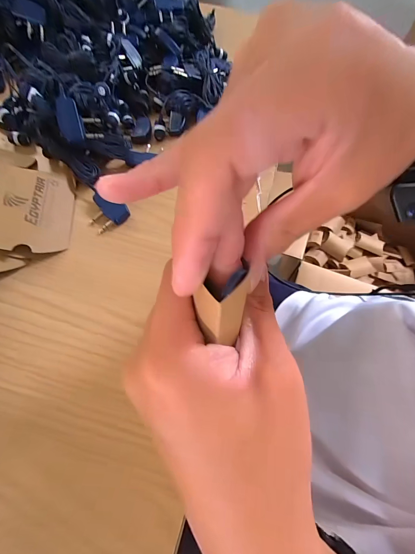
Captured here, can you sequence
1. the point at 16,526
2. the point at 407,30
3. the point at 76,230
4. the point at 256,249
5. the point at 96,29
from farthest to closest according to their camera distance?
the point at 407,30, the point at 96,29, the point at 76,230, the point at 16,526, the point at 256,249

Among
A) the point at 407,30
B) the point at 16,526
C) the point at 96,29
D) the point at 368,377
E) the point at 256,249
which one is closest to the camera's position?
the point at 256,249

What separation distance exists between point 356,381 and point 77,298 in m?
0.271

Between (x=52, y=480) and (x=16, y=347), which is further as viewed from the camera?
(x=16, y=347)

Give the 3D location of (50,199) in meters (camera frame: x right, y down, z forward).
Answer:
(-0.131, -0.064, 0.229)

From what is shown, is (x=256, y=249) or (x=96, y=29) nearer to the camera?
(x=256, y=249)

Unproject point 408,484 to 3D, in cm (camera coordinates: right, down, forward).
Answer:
(16.8, 17.3, 23.1)

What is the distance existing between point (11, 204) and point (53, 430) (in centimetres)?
16.8

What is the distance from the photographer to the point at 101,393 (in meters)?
0.169

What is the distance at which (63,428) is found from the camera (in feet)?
0.525

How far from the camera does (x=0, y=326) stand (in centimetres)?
18.6

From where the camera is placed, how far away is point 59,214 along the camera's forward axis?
228 millimetres

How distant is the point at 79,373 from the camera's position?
0.174 metres

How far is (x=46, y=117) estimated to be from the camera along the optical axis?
228 mm

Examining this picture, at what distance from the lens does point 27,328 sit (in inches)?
7.36

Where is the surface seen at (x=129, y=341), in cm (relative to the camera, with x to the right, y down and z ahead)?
(-5.2, 4.3, 18.5)

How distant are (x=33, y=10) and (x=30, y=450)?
431 mm

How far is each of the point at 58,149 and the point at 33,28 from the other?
0.647ft

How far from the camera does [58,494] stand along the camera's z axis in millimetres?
145

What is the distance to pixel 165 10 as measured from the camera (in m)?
0.319

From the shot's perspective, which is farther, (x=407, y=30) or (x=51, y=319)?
(x=407, y=30)

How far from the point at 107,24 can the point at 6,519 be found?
469 mm

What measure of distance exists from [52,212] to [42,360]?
11.9cm
